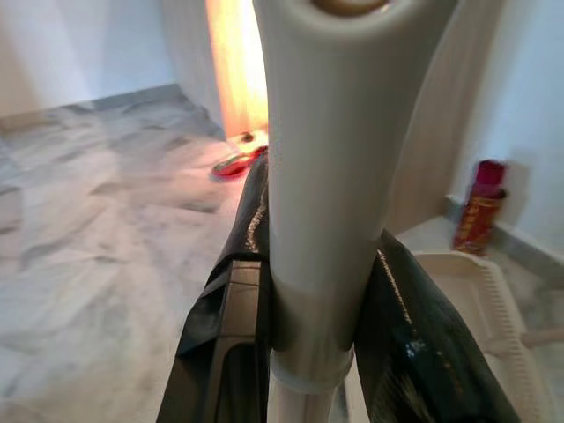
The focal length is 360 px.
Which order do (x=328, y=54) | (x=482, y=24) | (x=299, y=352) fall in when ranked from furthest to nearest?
(x=482, y=24) → (x=299, y=352) → (x=328, y=54)

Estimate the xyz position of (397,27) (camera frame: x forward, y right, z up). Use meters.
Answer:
(0.057, 0.018, 0.029)

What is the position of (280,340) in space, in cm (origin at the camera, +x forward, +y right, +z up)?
(7.9, -0.1, -2.8)

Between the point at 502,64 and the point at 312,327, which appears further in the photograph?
the point at 502,64

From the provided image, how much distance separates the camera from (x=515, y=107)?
971 millimetres

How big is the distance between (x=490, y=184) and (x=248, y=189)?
41.64 inches

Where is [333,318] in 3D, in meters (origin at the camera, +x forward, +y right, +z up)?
(0.071, 0.010, -0.021)

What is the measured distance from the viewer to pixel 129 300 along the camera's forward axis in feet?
3.431

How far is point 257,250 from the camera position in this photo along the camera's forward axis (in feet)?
0.234

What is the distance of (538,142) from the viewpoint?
947 mm

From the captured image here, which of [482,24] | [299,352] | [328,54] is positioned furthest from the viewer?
[482,24]

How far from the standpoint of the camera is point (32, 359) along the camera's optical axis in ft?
3.010

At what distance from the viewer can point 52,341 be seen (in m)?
0.951

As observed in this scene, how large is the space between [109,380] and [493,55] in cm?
130.9

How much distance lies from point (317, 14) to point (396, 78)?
1.7cm

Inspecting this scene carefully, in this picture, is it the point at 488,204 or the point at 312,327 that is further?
the point at 488,204

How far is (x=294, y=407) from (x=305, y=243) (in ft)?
0.217

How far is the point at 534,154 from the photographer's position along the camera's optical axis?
3.171ft

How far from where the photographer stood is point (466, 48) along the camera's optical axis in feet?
3.059

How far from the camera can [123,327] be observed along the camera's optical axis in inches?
38.45

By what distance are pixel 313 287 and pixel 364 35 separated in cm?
4.4

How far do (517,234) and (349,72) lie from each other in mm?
1237

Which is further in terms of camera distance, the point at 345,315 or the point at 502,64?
the point at 502,64
